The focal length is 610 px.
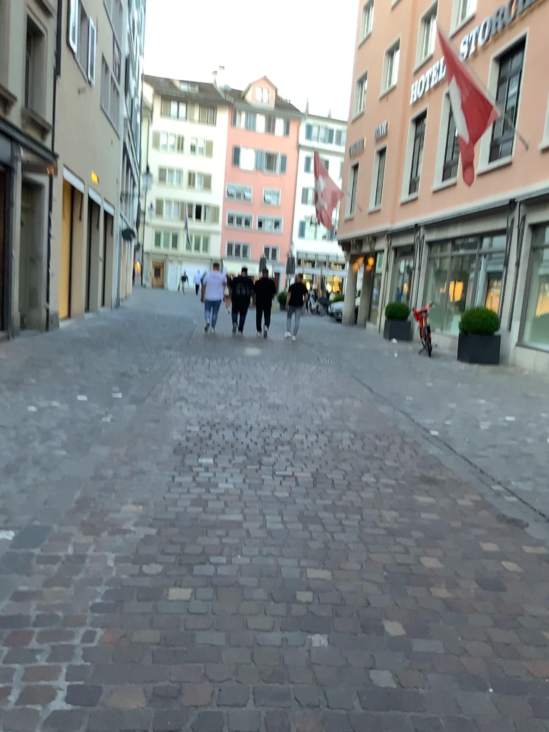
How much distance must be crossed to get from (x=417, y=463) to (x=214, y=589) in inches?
99.8

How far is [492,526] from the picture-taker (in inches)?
133

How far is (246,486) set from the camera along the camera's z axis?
376cm

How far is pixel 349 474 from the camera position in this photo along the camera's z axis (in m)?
4.15

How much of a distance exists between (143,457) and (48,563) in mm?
1631

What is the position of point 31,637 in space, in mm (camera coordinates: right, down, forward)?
(-819, 947, 2059)

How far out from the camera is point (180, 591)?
2418 mm

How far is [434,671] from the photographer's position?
201cm

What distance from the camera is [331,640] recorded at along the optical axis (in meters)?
2.14

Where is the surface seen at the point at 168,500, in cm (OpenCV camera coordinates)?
(-59, 81, 345)

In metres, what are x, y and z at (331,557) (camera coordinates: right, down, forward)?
(0.27, 0.93, 2.82)

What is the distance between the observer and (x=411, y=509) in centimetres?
358

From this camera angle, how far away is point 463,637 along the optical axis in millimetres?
2219

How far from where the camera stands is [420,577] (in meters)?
2.67

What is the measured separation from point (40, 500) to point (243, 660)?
1.83 meters

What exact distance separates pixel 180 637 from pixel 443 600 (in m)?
1.08
